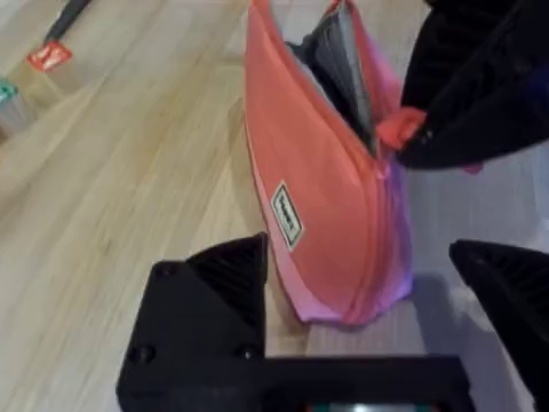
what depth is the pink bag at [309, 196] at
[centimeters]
22.0 cm
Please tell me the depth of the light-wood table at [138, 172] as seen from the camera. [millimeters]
320 mm
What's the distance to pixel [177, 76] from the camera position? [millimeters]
374 mm
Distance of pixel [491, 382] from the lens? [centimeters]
23.1 cm
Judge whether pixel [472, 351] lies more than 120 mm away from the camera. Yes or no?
yes
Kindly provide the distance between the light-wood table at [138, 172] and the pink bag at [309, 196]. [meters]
0.159 m
